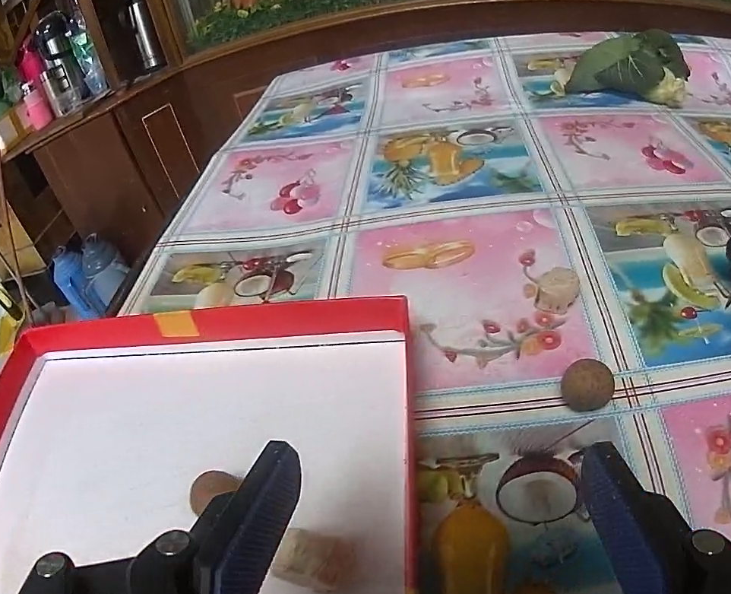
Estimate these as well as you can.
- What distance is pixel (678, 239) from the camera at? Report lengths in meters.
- 0.24 m.
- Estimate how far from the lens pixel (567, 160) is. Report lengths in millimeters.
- 322 mm.
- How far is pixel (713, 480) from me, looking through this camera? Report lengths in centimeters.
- 14 cm.
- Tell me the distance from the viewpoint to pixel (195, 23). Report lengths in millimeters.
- 1207 mm.
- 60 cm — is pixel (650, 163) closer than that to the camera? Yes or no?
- Yes.
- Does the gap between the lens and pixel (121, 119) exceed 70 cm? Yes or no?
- Yes.
